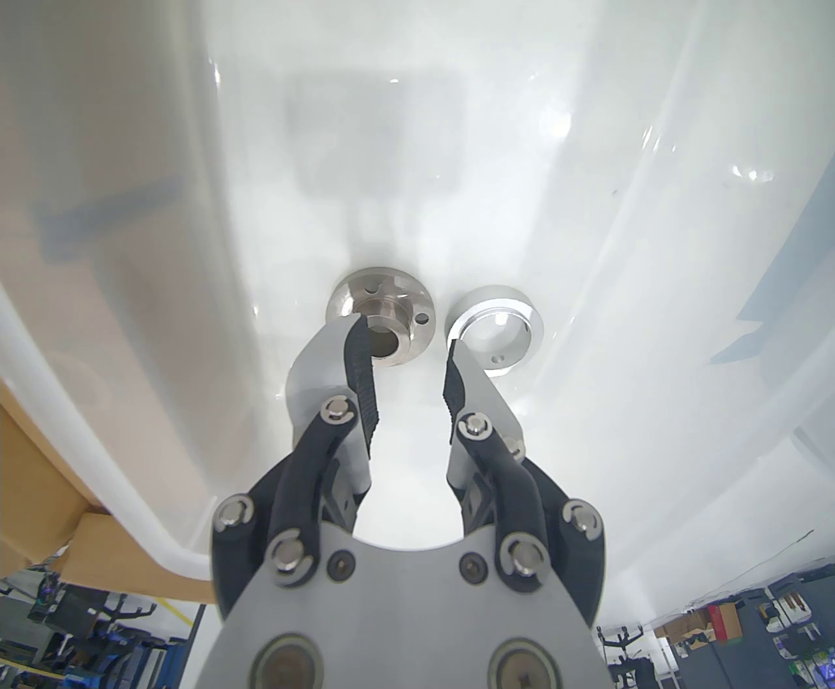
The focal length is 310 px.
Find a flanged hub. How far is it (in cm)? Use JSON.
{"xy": [408, 310], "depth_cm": 14.7}
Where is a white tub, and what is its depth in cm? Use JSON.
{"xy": [130, 260], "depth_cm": 9.2}
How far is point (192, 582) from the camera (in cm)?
26.0
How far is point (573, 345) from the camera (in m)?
0.18
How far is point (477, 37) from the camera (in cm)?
10.0
